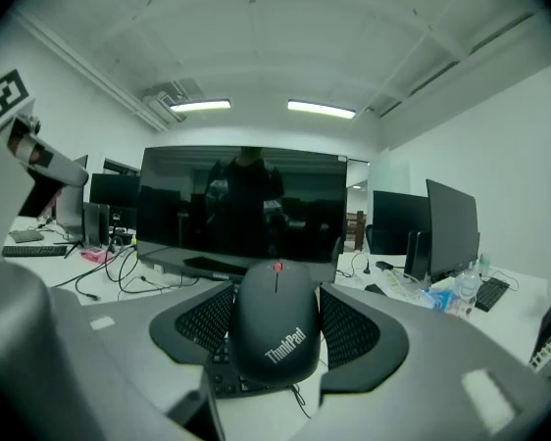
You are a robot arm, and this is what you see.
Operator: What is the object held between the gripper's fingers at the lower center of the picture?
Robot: It is a black ThinkPad computer mouse.
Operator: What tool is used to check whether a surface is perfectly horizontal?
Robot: A spirit level
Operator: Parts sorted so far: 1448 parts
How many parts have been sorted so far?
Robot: 1448 parts
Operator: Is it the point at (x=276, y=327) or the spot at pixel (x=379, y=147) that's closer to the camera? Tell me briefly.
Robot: The point at (x=276, y=327) is nearer.
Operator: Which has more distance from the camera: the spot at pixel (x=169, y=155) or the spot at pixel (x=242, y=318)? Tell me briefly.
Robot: The spot at pixel (x=169, y=155) sits farther back.
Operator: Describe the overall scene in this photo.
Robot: A gripper holds a dark object in front of a white desk in a room with white walls and lit ceiling lights. Several dark monitors stand on the desks, along with keyboards and loose cables. Some clear plastic items and other clutter sit on the right side.
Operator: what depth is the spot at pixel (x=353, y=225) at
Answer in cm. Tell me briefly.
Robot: Depth: 305.6 cm.
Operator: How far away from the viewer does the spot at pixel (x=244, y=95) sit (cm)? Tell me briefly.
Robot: 263.4 cm, roughly.
